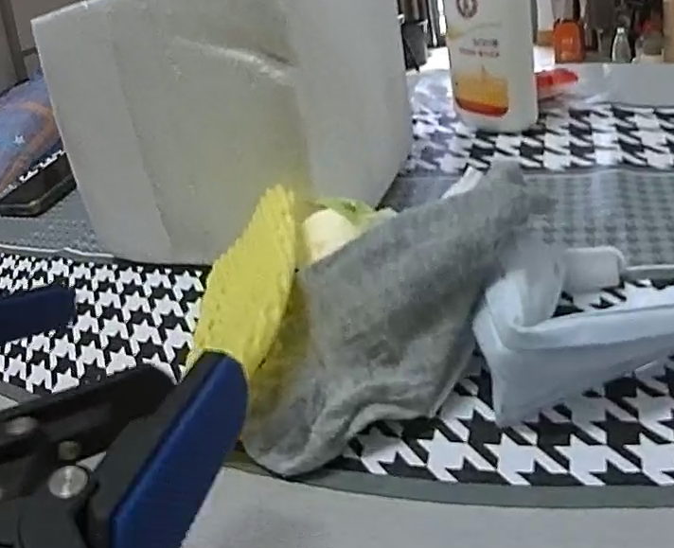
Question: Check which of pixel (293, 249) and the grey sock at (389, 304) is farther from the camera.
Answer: pixel (293, 249)

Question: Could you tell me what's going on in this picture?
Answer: A gripper with blue-tipped jaws is near a yellow sponge-like item, a grey cloth item and a pale blue item on a houndstooth-patterned table covering, with a big white block and a white bottle behind them.

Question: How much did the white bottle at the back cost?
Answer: I can't tell what the bottle cost from a photo.

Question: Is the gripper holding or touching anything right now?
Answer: It seems to be touching the yellow sponge-like item

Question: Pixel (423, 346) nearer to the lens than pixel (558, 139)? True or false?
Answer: true

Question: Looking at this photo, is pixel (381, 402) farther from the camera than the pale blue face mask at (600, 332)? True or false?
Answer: true

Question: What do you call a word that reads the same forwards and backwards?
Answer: It's called a palindrome.

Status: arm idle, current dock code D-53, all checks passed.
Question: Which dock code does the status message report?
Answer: D-53

